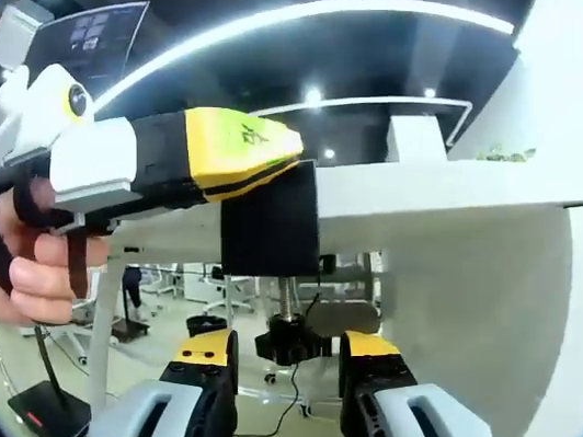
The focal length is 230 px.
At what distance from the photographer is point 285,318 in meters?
0.120

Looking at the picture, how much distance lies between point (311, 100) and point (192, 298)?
339.7 centimetres

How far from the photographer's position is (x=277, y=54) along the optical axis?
2320 mm

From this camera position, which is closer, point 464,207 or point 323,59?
point 464,207

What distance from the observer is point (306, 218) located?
4.05 inches

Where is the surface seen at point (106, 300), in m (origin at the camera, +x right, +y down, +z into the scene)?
(-0.518, 0.228, 0.465)

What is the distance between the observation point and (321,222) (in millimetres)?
115

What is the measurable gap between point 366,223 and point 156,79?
3.528 m

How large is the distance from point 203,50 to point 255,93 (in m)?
1.067

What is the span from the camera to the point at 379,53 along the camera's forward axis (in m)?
2.194

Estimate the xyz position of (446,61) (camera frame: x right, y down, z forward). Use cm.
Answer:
(205.3, -209.9, 203.0)

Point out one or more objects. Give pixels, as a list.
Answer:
- curved strip light (318,8)

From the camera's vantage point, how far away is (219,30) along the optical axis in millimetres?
1520

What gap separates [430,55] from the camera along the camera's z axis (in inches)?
79.27

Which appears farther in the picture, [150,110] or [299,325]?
[150,110]

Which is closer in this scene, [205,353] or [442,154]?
[205,353]

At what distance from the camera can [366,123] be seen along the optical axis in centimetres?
359.0

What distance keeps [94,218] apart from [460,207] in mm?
173
